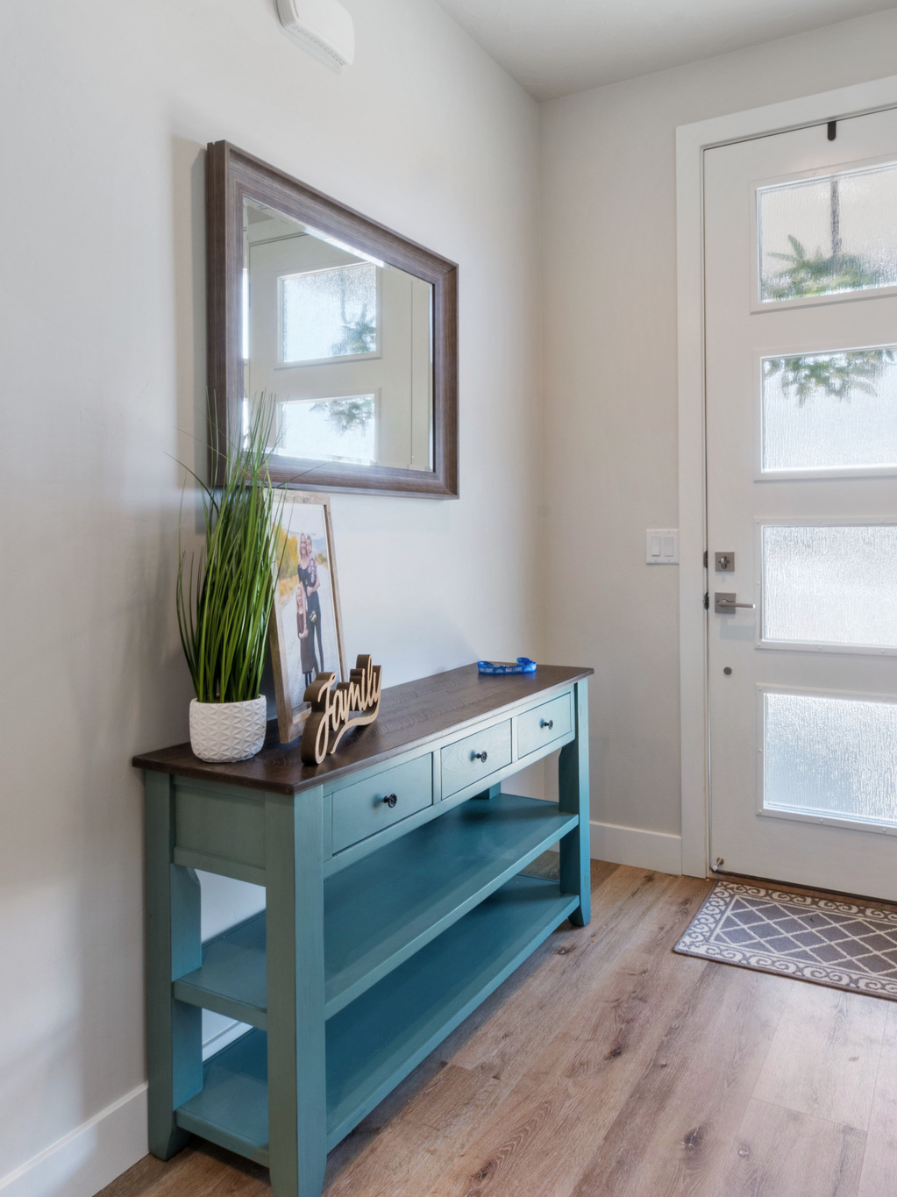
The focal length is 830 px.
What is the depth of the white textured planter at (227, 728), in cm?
140.6
